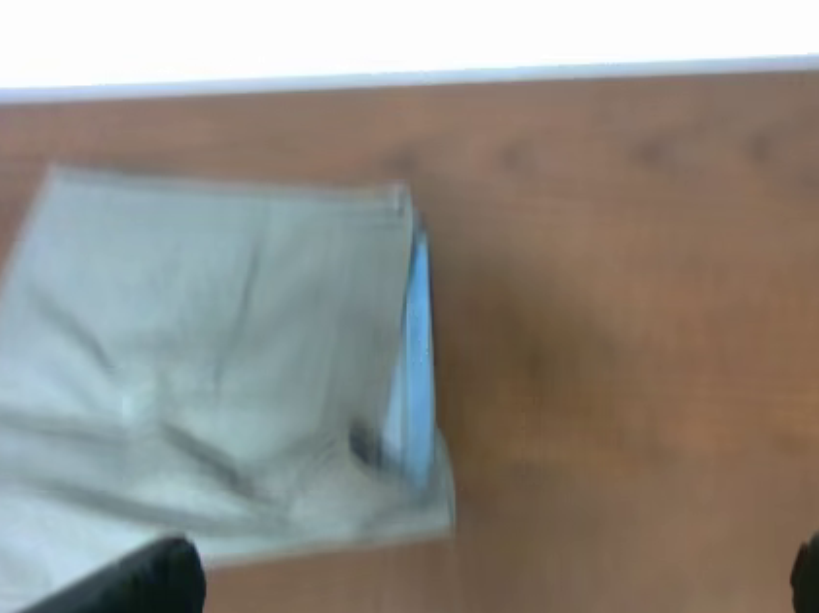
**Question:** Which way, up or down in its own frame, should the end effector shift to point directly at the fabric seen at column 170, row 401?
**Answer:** down

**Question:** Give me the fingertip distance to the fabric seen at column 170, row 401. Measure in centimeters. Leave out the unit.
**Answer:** 34.8

